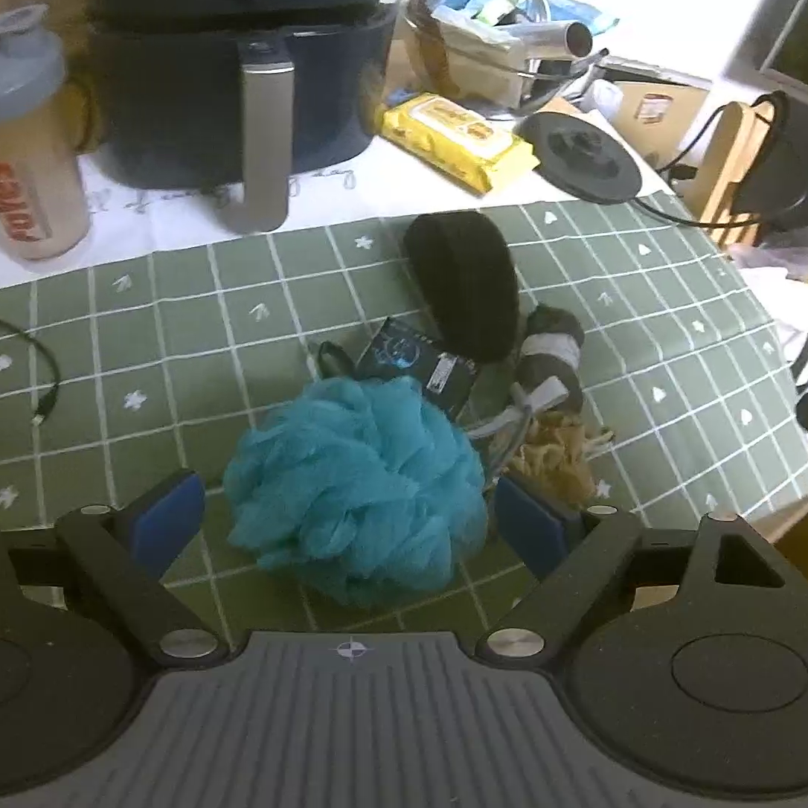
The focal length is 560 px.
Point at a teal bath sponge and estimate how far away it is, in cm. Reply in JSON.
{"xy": [358, 489], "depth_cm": 23.3}
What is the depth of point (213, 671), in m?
0.055
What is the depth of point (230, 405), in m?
0.348
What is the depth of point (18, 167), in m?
0.293
